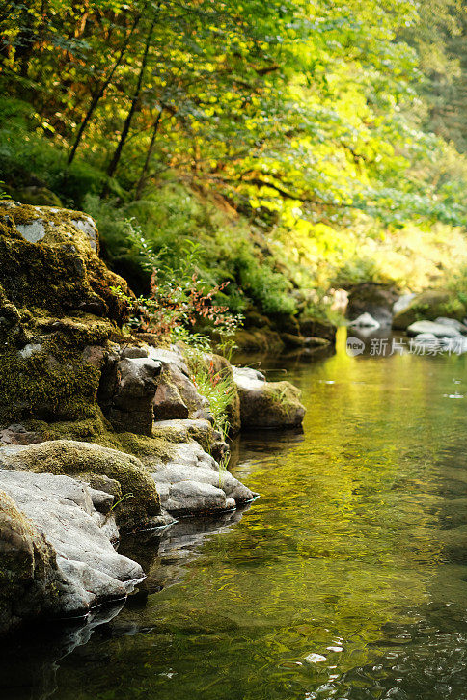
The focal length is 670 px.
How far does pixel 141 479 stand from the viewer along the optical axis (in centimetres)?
471

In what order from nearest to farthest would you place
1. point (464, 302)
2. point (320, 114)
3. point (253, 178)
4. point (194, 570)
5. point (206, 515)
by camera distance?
1. point (194, 570)
2. point (206, 515)
3. point (320, 114)
4. point (253, 178)
5. point (464, 302)

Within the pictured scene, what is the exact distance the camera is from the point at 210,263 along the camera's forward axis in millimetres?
16401

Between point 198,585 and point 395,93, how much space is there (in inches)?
517

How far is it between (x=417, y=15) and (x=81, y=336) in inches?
469

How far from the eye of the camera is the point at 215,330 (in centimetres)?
806

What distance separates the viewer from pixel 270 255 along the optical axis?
19927 mm

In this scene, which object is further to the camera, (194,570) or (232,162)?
(232,162)

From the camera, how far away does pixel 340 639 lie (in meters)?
3.18

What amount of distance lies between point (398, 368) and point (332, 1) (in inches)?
310

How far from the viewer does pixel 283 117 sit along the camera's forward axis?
1309cm

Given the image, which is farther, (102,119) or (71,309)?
(102,119)

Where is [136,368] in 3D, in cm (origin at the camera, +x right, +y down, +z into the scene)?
(-80, 16, 558)

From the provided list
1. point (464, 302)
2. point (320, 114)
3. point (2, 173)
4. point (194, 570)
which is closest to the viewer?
point (194, 570)

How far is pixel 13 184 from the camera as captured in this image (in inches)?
428

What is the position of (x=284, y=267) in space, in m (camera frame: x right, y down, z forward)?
(1.51, -2.45, 20.03)

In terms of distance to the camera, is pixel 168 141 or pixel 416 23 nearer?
pixel 168 141

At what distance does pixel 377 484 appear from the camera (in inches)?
239

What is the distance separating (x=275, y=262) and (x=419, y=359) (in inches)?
200

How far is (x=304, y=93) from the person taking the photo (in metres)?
17.7

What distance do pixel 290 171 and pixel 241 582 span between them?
1245 cm

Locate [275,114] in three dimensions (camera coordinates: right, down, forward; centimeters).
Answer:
(79, -442, 1260)

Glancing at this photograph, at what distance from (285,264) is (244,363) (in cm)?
715
